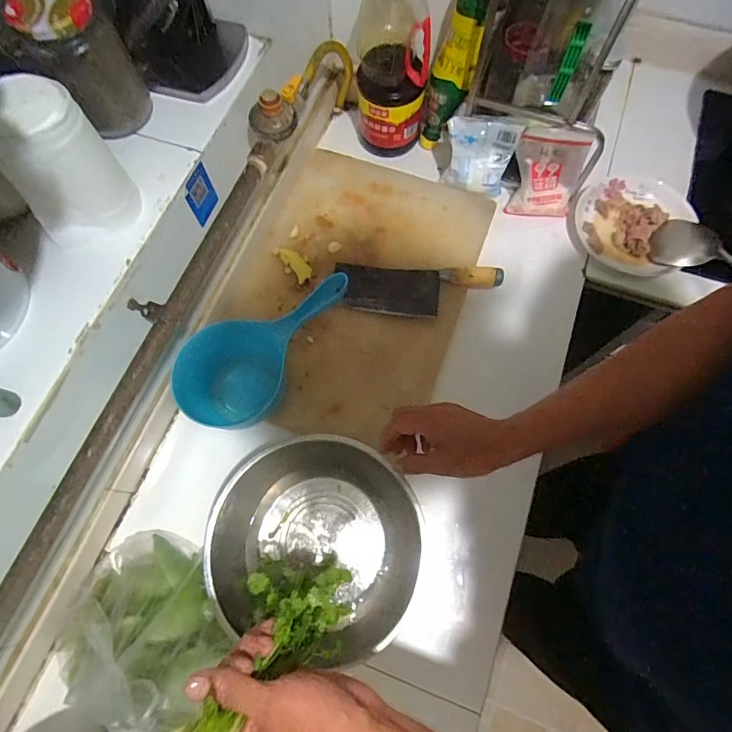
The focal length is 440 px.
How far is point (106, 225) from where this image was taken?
0.492 metres

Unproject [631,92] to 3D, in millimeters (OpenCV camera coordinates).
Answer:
(563, -581, 940)

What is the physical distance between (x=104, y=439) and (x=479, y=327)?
54.5cm

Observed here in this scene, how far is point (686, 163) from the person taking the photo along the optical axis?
96.9 cm

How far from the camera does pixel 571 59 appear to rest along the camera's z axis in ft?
1.998

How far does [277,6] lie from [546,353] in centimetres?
70.8

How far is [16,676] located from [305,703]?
1.480ft

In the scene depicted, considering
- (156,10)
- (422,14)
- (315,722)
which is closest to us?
(315,722)

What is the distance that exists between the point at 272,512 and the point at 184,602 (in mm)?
147

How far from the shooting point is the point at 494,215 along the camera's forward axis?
76.8cm

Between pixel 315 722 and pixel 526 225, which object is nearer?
pixel 315 722

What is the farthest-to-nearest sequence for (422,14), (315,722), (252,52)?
(422,14) > (252,52) > (315,722)

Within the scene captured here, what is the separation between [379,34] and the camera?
2.325 feet

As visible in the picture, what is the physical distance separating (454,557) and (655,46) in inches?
40.95

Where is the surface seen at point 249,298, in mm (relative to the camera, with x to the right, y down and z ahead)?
(-187, -109, 710)

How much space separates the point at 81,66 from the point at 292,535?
60.6 centimetres

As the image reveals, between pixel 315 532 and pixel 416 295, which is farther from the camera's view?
pixel 416 295

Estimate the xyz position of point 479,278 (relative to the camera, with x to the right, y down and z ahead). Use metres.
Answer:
(0.176, -0.136, 0.688)

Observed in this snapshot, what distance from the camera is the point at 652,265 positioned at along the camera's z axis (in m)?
0.721

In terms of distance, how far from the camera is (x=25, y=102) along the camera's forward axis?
15.61 inches

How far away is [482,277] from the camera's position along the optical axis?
2.255 ft

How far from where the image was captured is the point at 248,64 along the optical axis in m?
0.582
